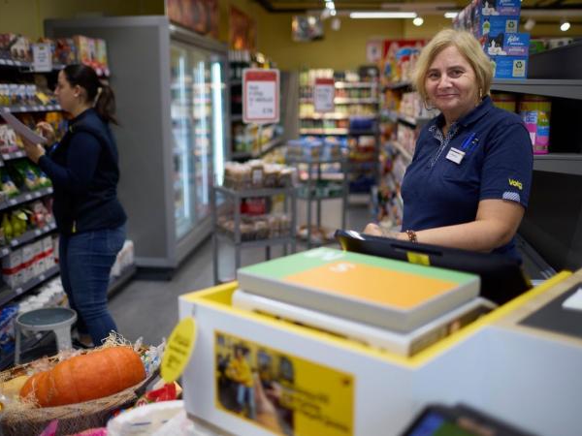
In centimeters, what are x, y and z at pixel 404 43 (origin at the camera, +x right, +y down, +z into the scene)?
(194, -298, 1041)

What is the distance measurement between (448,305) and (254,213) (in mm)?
4582

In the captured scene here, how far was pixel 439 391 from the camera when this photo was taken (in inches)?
35.8

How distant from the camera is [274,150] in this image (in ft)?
33.3

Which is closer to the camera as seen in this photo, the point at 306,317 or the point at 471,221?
the point at 306,317

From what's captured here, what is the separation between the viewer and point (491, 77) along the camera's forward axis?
1.97 m

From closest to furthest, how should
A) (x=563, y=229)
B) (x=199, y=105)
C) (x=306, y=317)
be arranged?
(x=306, y=317)
(x=563, y=229)
(x=199, y=105)

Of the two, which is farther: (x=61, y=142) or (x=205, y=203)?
(x=205, y=203)

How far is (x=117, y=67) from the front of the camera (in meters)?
5.87

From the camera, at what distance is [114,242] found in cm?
350

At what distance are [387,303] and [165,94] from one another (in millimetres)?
5267

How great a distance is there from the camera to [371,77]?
14.7 m

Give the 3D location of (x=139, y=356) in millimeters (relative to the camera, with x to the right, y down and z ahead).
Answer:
(-523, 476, 2099)

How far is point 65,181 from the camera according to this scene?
325cm

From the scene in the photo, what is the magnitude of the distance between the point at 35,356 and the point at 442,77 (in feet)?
8.45

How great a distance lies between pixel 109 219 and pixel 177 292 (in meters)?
2.48

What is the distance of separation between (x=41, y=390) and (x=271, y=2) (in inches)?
613

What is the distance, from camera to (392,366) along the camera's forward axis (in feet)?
2.87

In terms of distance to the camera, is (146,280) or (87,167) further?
(146,280)

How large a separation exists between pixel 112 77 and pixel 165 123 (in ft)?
2.23

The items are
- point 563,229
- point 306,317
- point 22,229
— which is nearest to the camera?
point 306,317

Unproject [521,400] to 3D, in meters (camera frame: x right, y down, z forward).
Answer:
(0.37, 0.30, 0.99)

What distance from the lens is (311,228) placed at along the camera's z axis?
7.24 m
